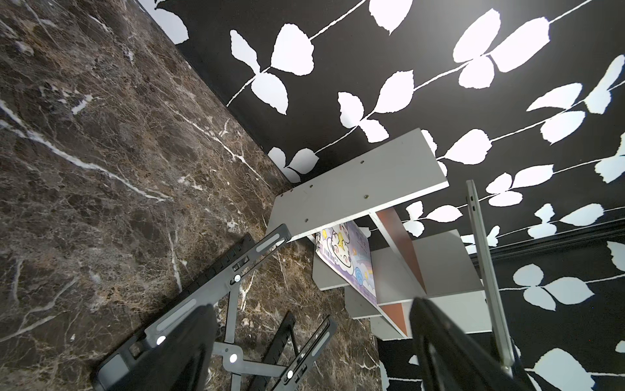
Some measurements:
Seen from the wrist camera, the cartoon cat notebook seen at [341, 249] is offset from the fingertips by 7.9 centimeters to the right.
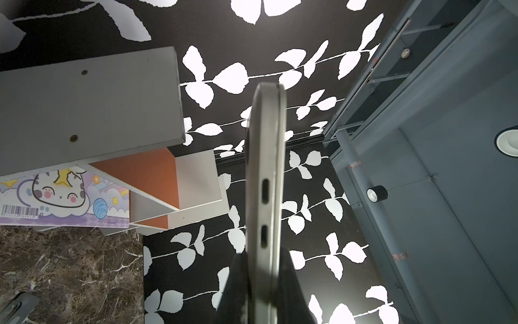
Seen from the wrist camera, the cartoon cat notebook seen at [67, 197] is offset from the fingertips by 31.3 centimeters to the left.
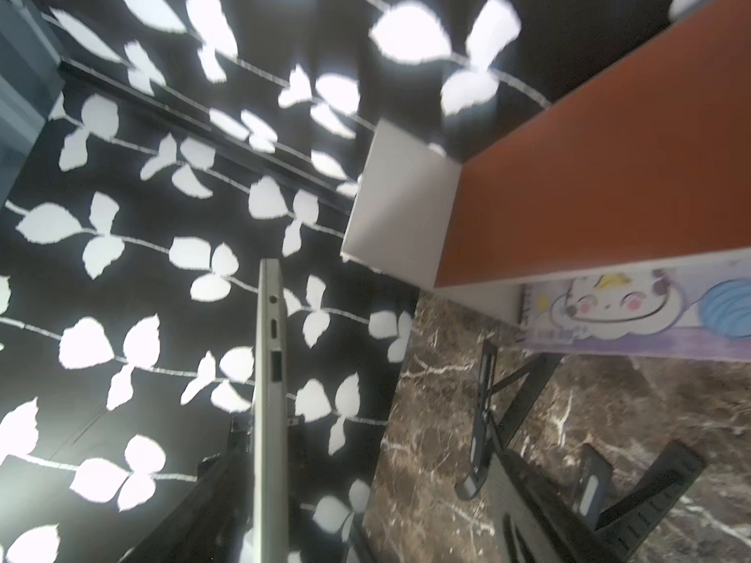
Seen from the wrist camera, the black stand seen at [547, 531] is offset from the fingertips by 3.5 centimeters to the right.
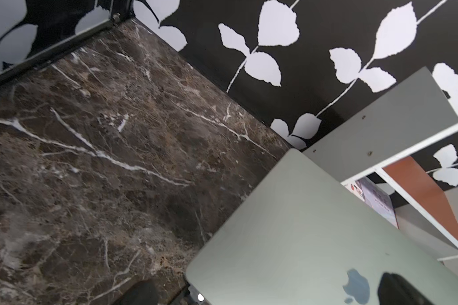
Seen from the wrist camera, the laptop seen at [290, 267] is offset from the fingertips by 2.9 centimeters to the right.
